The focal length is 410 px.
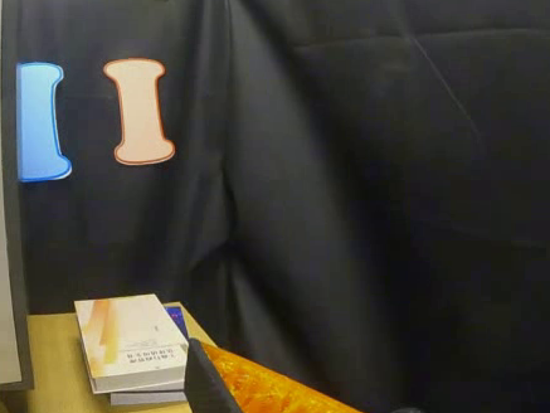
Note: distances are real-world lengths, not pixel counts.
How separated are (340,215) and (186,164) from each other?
451 millimetres

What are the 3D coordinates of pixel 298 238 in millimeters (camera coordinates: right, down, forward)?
(60, 85, 964)

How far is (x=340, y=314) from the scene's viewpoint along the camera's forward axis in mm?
880

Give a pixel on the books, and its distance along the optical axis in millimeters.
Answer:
[131, 341], 630 millimeters

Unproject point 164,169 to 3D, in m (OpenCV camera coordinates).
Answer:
(-0.290, -0.111, 1.023)

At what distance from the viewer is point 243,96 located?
1.071m

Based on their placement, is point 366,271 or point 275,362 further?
point 275,362

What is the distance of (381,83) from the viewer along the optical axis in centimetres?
77.5

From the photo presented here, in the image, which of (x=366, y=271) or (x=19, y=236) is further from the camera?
(x=366, y=271)

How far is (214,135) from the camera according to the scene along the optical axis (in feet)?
3.621

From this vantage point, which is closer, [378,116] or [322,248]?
[378,116]

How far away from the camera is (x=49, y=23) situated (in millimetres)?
749

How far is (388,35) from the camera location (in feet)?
2.430

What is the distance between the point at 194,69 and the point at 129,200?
45.7 cm

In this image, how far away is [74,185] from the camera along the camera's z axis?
84.9 cm

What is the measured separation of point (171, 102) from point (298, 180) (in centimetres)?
40.7

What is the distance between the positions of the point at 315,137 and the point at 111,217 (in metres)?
0.541

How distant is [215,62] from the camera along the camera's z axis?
1076 mm
